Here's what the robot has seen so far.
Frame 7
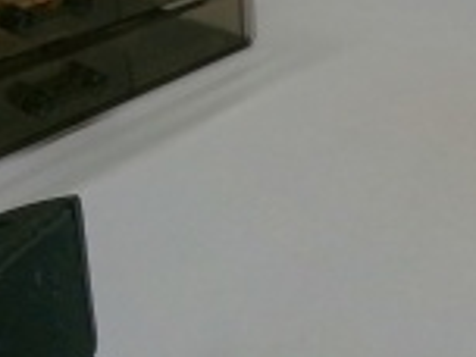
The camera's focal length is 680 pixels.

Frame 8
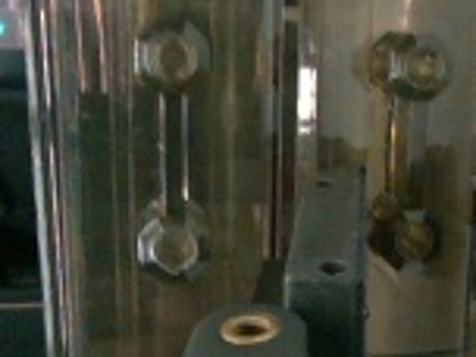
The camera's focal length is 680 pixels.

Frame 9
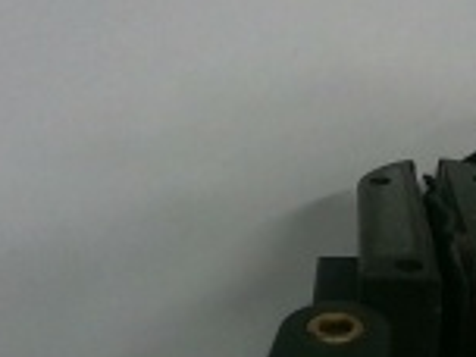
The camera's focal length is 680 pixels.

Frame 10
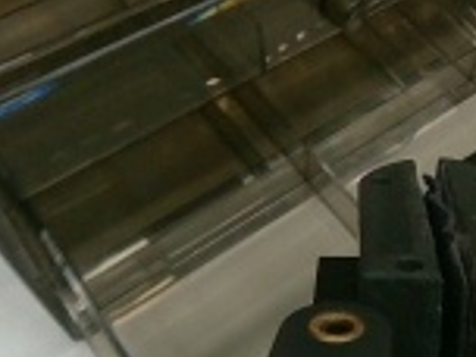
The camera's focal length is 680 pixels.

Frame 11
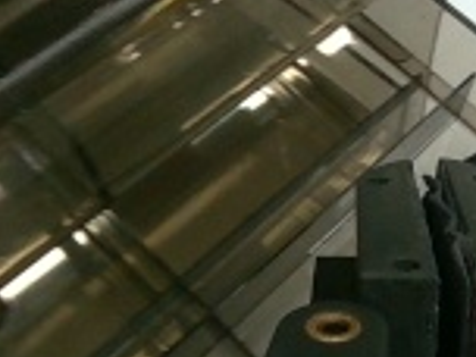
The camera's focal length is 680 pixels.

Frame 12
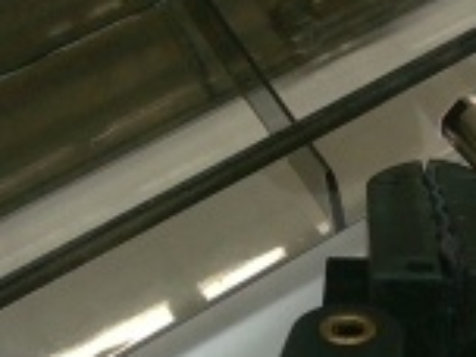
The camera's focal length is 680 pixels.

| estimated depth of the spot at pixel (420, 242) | 75 millimeters. |
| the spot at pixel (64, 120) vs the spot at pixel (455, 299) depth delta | 111 millimeters. |
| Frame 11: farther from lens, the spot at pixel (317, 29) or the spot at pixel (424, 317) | The spot at pixel (317, 29). |
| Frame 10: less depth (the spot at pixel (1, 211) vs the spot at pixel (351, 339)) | The spot at pixel (351, 339). |
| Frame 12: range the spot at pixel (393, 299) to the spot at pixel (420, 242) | 8 millimeters. |
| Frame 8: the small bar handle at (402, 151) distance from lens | 93 millimeters. |
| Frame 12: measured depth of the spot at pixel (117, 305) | 99 millimeters. |
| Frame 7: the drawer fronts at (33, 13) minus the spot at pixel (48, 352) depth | 189 millimeters. |
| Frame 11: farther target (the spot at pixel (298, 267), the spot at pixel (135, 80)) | The spot at pixel (298, 267). |
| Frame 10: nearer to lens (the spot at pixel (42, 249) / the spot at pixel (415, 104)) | The spot at pixel (42, 249). |
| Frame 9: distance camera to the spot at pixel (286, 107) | 131 millimeters. |
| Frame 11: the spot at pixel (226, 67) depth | 106 millimeters. |
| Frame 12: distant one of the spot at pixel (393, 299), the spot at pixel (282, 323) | The spot at pixel (282, 323). |
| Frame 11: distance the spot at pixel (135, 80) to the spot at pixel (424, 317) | 48 millimeters. |
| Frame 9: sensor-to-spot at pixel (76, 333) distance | 120 millimeters. |
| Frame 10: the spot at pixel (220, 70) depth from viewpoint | 186 millimeters. |
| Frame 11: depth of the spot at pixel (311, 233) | 176 millimeters. |
